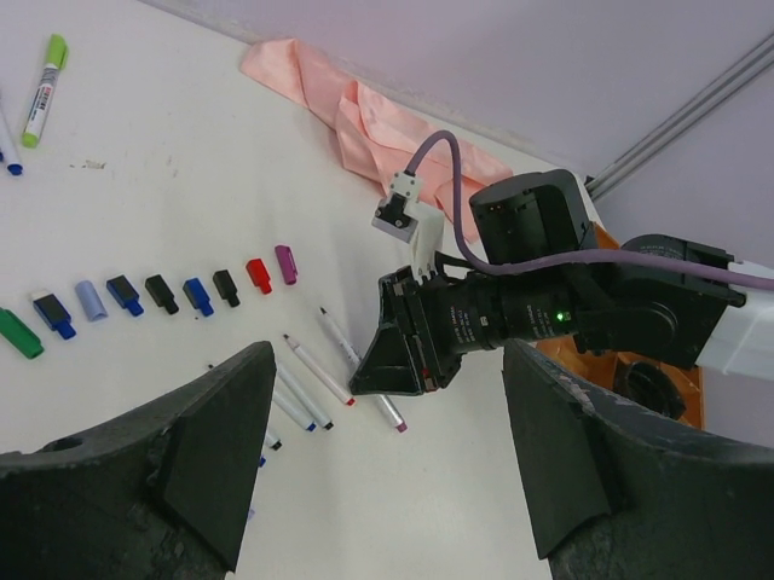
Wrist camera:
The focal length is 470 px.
[request] how far is the white pen barrel at 286,375 in front of gripper along the direction its pointing
[inches] Just the number.
[reply] 4.8
[request] Where's the white pen barrel at 286,375 relative to the claw, left or right?
[reply] left
